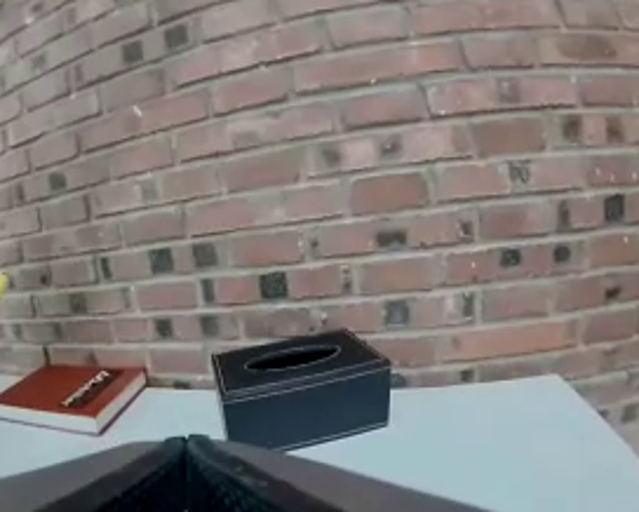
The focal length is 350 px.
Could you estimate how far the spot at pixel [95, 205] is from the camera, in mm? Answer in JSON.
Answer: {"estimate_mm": 504}
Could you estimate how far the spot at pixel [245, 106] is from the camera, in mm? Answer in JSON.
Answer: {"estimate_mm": 482}
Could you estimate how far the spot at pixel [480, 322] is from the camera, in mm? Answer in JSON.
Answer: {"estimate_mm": 534}
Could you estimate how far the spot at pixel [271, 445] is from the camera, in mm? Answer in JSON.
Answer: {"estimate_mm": 384}
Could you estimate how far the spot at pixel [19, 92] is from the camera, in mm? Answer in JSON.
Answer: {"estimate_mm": 463}
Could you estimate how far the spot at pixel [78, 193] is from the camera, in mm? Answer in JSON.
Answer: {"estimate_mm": 501}
